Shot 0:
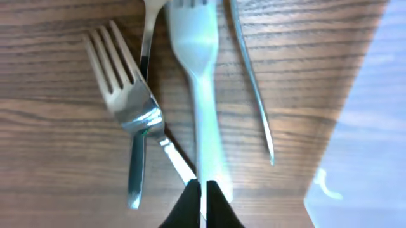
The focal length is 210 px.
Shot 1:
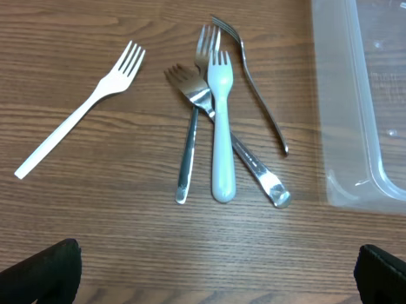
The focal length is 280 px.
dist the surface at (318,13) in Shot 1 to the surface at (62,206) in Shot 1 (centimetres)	35
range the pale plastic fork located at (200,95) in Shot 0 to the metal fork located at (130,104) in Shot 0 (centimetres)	4
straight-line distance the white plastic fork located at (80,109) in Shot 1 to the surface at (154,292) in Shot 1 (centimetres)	18
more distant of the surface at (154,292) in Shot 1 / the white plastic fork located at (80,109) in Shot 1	white plastic fork located at (80,109) in Shot 1
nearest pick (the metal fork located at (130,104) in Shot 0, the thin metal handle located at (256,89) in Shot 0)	metal fork
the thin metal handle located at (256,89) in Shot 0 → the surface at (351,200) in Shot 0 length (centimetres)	14
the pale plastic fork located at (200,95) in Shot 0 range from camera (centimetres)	13
